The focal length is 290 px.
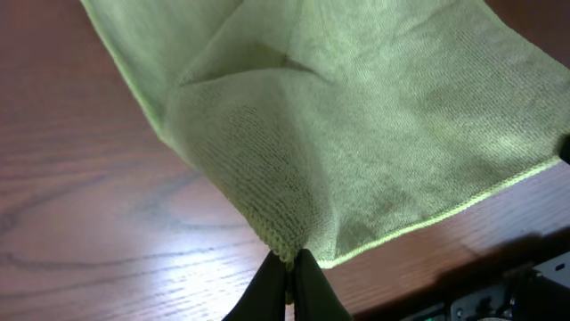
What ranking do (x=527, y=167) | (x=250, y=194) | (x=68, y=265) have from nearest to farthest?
(x=250, y=194) → (x=527, y=167) → (x=68, y=265)

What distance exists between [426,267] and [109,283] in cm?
30.8

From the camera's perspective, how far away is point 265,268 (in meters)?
0.077

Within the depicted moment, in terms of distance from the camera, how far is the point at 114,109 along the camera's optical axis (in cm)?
21.9

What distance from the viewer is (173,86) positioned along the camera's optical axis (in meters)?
0.220

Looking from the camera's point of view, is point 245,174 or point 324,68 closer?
point 245,174

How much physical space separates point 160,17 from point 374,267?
0.297 m

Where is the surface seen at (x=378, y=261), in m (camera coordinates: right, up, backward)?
(0.094, -0.103, -0.296)

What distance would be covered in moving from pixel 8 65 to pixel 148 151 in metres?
0.106

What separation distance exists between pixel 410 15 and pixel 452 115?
0.339 ft

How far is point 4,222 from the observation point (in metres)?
0.208

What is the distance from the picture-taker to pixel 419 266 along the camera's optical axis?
0.311m

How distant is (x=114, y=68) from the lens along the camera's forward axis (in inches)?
8.51

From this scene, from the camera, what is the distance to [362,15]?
251mm

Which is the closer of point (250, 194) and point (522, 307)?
point (250, 194)

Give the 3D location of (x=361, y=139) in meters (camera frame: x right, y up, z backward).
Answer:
(0.059, 0.017, -0.233)

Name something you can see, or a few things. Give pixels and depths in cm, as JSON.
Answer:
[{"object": "cloth", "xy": [357, 116], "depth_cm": 24.2}]

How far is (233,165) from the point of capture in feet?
0.380
